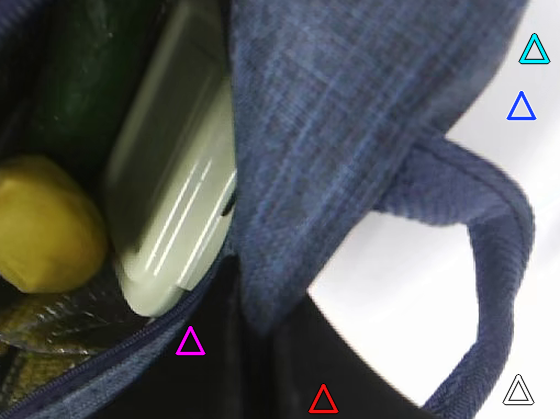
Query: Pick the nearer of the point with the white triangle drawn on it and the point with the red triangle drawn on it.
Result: the point with the red triangle drawn on it
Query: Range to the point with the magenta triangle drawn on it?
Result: 8.5 centimetres
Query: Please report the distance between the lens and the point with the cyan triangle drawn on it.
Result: 27.1 centimetres
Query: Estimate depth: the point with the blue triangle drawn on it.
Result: 27.5 centimetres
